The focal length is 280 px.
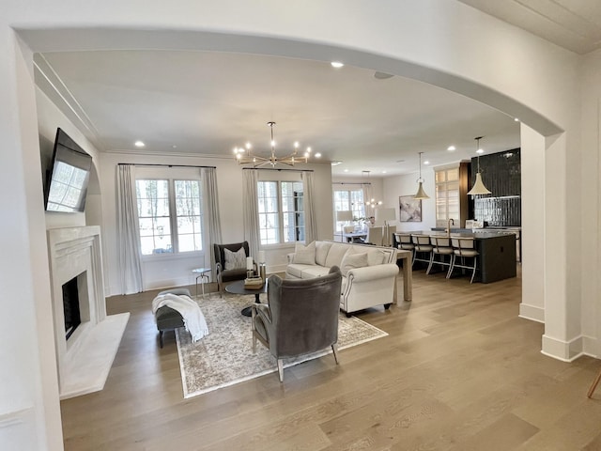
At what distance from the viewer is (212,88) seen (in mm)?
3123

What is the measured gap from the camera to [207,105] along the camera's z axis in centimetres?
360

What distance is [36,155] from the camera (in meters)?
1.20

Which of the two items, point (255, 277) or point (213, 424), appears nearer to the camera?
point (213, 424)

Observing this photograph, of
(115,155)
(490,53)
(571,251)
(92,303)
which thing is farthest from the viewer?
(115,155)

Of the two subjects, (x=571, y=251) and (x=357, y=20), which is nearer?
(x=357, y=20)

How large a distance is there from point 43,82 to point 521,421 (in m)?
4.98

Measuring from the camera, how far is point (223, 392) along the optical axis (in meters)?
2.52

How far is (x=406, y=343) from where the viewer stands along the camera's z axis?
3.28 metres

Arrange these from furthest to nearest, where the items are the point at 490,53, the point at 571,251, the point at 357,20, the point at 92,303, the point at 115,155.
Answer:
1. the point at 115,155
2. the point at 92,303
3. the point at 571,251
4. the point at 490,53
5. the point at 357,20

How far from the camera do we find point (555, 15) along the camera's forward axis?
2.12m

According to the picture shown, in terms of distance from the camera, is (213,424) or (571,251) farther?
(571,251)

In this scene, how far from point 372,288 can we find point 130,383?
314 centimetres

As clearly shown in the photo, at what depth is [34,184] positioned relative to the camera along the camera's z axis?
1150 millimetres

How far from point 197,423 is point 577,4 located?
4.10m

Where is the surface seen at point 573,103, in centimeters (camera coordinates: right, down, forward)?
(261, -116, 271)

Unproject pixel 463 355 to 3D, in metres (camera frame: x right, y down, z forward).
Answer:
(1.70, 1.36, 2.96)

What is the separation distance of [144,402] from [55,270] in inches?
60.9

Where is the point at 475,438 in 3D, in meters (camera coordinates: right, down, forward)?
(1.18, 1.43, 1.90)

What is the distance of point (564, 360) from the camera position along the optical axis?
9.07ft

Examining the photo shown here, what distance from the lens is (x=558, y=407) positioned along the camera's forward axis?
7.09ft

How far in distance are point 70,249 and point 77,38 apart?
9.81 feet

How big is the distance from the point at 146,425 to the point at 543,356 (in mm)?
3713
